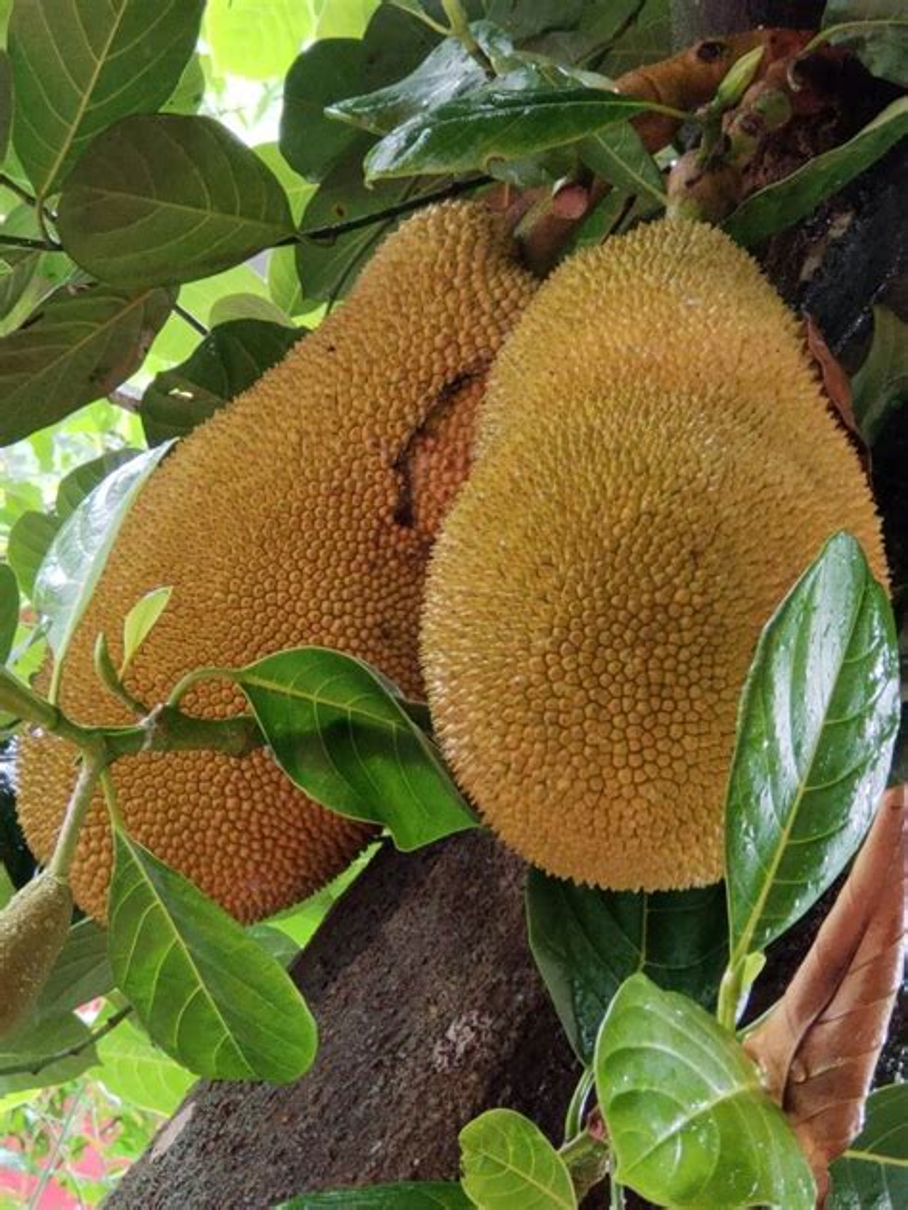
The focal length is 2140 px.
Compare the depth of the green leaf at column 811, row 745 and the jackfruit at column 290, row 560. Which is farther? Format: JSON Answer: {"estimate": "jackfruit"}
What's the z-distance of pixel column 633, row 291 from the camera, in inches? Format: JSON Answer: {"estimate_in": 37.5}
Pixel column 112, row 207 vs pixel column 602, row 441: is the first one nearer the camera? Format: JSON Answer: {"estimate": false}
depth of pixel column 839, row 242
(in inches) Format: JSON Answer: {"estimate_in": 41.2}
